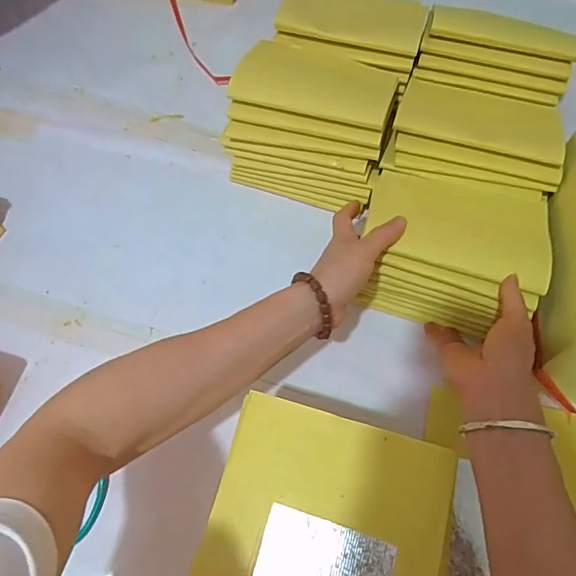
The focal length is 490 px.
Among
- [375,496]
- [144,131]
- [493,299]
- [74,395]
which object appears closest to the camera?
[74,395]

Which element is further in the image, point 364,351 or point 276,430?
point 364,351

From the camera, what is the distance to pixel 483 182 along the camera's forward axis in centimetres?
49.5

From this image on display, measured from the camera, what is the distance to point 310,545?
342 millimetres

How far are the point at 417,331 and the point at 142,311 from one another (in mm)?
287

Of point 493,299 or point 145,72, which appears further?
point 145,72

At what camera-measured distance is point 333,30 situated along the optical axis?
547 mm

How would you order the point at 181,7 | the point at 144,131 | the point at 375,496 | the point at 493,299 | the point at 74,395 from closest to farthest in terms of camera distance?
the point at 74,395
the point at 375,496
the point at 493,299
the point at 144,131
the point at 181,7

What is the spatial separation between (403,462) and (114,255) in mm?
379

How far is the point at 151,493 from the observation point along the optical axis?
44.1 centimetres

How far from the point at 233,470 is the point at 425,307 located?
235mm

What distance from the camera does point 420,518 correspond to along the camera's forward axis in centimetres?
33.8

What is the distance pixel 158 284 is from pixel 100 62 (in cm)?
35.7

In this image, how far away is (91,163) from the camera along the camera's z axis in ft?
1.989

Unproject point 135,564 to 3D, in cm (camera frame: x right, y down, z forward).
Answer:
(-13.1, 23.7, 42.1)

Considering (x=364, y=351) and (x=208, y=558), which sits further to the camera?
(x=364, y=351)

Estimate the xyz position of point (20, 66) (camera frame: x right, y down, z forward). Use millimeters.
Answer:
(-371, -307, 680)

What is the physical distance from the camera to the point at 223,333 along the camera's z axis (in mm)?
356

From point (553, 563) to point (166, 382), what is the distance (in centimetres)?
25.7

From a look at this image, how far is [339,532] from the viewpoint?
13.50 inches

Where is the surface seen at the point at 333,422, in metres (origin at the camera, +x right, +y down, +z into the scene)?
(0.034, 0.100, 0.367)

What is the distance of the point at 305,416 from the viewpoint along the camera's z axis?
1.208 ft

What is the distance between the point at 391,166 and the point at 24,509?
423 mm
